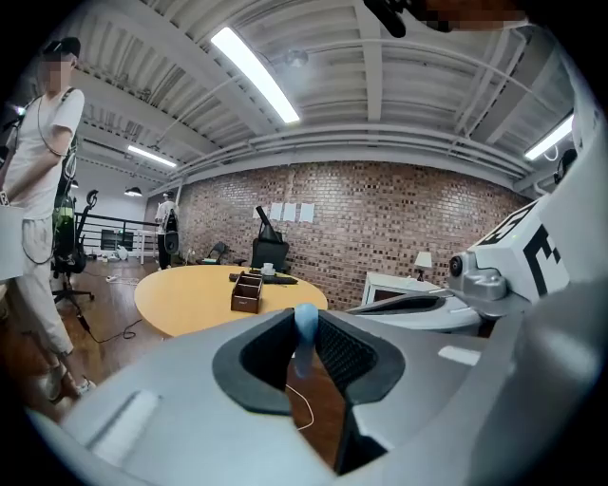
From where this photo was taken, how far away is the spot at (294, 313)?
0.11 meters

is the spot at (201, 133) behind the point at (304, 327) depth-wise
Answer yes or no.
Yes

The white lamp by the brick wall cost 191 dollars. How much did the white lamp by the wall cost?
The white lamp cost 191 dollars.

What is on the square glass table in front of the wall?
The table is round and wooden, not square glass.

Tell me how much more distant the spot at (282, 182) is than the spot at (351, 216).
0.42 meters

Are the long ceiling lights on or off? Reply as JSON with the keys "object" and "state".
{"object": "ceiling lights", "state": "on"}

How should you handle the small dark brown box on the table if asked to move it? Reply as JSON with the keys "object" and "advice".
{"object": "dark brown box", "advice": "Grip it firmly by a side wall and keep it level so nothing inside spills out."}

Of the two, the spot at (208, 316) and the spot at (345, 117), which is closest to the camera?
The spot at (208, 316)

